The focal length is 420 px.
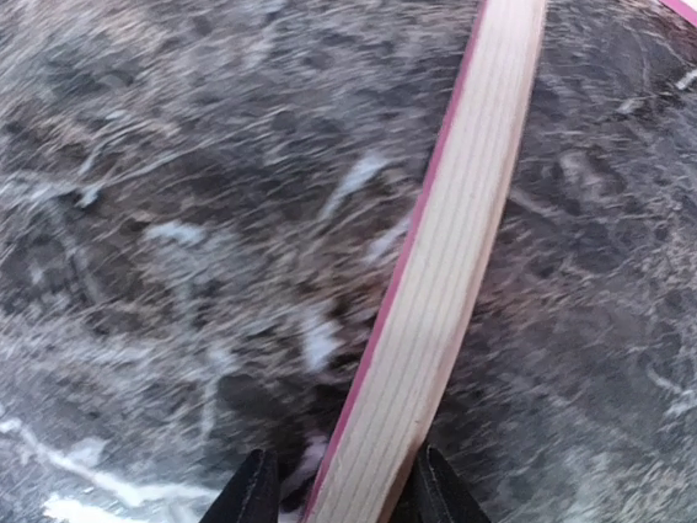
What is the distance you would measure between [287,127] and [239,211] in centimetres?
2.6

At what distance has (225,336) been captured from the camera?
101 mm

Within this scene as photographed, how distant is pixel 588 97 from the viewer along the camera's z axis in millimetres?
113

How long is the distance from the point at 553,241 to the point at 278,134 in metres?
0.080

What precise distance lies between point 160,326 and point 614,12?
18.8 centimetres

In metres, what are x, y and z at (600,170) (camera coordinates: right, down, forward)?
(0.076, -0.027, 0.110)

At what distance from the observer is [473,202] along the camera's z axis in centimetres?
10.3

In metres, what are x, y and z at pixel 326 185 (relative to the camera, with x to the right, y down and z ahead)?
(-0.006, -0.020, 0.107)

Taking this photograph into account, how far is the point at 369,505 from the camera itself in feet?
0.302

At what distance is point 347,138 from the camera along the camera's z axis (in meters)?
0.109

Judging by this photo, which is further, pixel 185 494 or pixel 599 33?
pixel 599 33

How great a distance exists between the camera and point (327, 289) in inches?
4.08

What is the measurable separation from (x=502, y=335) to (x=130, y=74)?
13.2 cm

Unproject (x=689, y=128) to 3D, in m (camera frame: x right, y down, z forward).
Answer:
(0.125, -0.048, 0.114)

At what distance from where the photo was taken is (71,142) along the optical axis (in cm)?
10.6

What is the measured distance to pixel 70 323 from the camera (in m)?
0.100

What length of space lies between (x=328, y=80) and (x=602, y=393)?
118 millimetres

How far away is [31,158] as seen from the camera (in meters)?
0.105
